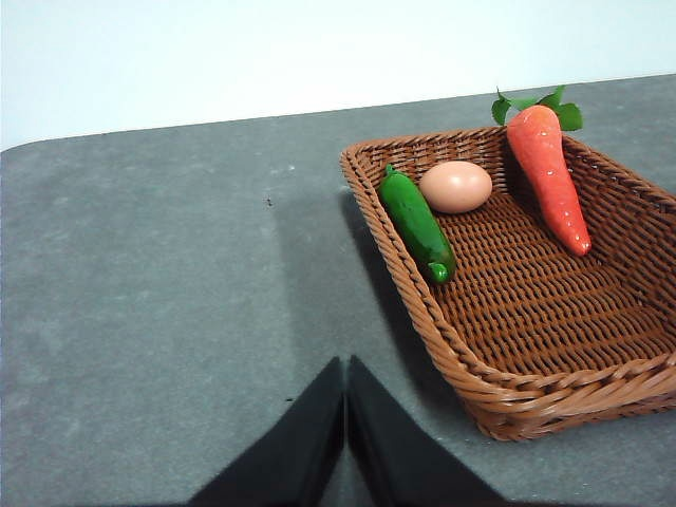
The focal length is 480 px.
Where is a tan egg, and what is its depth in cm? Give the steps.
Location: (454, 187)
Opposite edges: (452, 160), (459, 213)
Apparent size = sqrt((459 - 452)^2 + (213 - 160)^2) = 53 px
Physical size ≈ 4.4 cm
Depth = focal length * physical size / apparent size = 480 * 4.4 / 53 = 39.8 cm
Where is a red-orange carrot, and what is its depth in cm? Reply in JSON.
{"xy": [549, 174], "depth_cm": 37.6}
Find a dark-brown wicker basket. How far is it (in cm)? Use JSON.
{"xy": [549, 329], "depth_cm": 29.0}
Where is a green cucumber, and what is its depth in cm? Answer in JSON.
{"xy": [417, 224], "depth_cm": 34.7}
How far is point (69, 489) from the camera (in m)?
0.230
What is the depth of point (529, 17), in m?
0.722
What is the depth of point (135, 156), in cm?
60.5
